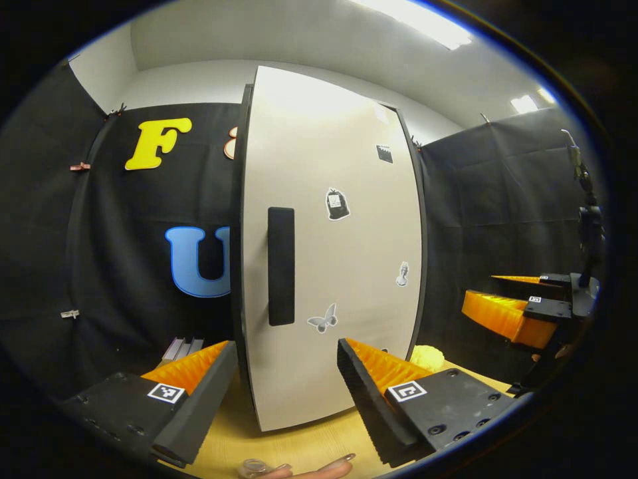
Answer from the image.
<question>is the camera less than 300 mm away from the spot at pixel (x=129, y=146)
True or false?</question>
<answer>false</answer>
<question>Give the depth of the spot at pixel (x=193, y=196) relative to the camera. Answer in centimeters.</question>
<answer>approximately 70.4 cm</answer>
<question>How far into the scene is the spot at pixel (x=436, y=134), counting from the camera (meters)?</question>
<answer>approximately 1.381 m</answer>
